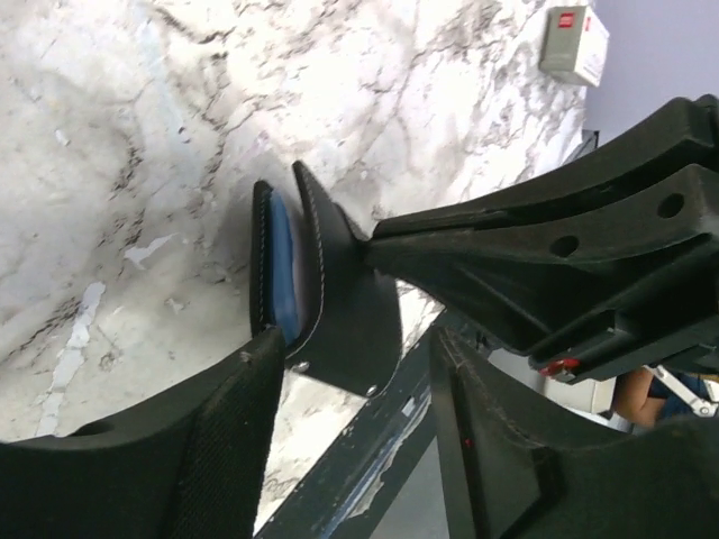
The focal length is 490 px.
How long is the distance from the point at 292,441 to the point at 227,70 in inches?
7.53

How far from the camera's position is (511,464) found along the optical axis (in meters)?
0.06

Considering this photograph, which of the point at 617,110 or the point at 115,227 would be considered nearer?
the point at 115,227

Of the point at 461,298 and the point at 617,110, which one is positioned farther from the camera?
the point at 617,110

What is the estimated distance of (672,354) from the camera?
15.6 cm

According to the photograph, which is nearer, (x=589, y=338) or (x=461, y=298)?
(x=589, y=338)

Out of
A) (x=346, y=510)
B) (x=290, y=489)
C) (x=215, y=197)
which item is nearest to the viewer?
(x=215, y=197)

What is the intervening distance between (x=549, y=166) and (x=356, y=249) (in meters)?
0.44

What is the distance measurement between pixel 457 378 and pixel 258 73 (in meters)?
0.15

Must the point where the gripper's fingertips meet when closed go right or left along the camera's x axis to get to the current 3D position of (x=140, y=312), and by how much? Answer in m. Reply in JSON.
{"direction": "left", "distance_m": 0.077}

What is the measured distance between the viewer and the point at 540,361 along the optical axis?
0.19 meters

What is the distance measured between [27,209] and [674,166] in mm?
191

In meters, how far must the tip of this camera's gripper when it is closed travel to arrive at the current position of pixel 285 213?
0.06

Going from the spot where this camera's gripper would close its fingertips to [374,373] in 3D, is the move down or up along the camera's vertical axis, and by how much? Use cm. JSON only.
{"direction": "down", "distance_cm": 2.7}

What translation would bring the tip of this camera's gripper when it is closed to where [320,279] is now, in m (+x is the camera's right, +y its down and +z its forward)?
(-0.012, -0.017, 0.022)

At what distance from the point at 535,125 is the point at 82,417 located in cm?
46.0

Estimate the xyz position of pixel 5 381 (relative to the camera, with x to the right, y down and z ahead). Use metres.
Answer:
(-0.104, 0.033, 0.145)

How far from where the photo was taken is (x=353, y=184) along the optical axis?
26.1 centimetres

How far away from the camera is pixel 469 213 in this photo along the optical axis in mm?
182

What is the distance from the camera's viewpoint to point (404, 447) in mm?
392

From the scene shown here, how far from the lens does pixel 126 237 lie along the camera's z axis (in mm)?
166

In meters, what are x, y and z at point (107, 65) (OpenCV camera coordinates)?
(-0.075, -0.061, 0.149)

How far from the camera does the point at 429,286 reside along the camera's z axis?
201 mm

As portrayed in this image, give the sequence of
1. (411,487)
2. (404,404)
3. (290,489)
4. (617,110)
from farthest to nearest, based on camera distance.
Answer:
(617,110)
(411,487)
(404,404)
(290,489)

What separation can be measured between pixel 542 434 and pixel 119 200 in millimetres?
147

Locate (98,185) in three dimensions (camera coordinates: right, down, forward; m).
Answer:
(-0.081, -0.026, 0.154)

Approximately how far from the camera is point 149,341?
0.18m
